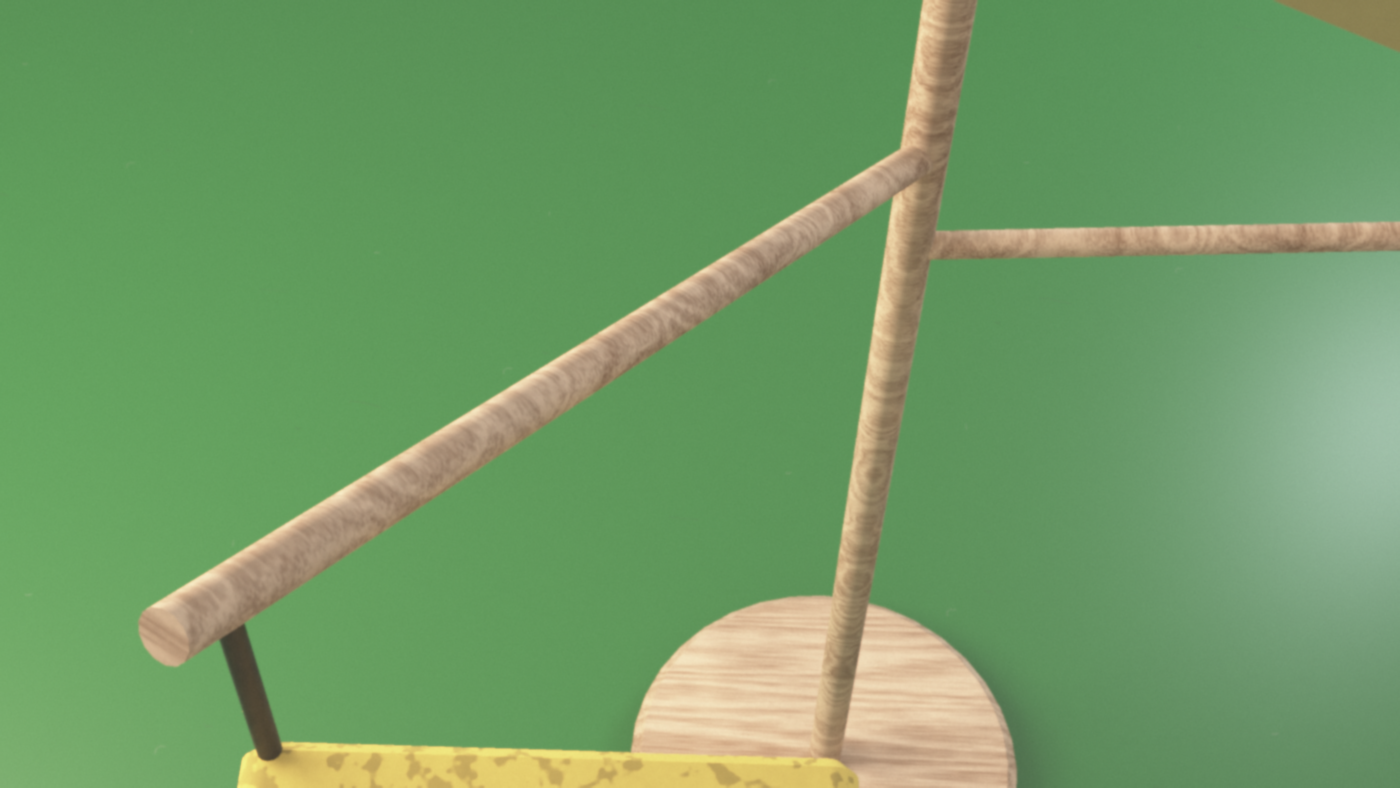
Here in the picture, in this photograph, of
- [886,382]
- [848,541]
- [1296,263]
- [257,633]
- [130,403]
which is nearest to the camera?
[886,382]

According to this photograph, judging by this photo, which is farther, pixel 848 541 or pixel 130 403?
pixel 130 403

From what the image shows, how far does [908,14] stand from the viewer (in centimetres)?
78.2

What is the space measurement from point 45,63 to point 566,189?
0.696ft

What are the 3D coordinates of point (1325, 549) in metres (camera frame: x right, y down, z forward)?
(0.202, 0.050, 0.630)

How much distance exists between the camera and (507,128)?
737 mm

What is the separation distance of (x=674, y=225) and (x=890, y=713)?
21.6 cm

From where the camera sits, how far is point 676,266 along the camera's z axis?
0.697 m

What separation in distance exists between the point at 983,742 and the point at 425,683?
168mm

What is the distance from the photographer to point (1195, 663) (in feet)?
1.979

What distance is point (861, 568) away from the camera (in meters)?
0.477

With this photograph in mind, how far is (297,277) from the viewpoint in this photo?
68.9cm

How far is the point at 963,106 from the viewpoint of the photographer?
2.463 ft

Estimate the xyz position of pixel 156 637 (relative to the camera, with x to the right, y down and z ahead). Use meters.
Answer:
(-0.055, 0.025, 0.199)

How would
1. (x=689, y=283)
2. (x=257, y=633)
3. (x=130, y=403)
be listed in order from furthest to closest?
(x=130, y=403) > (x=257, y=633) > (x=689, y=283)

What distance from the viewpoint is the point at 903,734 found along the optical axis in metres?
0.570

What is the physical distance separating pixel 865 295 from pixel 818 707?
0.645 feet

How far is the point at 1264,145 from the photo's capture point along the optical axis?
2.434 feet

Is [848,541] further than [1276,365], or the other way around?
[1276,365]

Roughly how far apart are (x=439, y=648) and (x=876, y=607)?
13.5cm

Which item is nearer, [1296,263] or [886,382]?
[886,382]

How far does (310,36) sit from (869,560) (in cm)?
39.3

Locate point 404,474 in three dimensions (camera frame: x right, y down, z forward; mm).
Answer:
(-35, 9, 229)
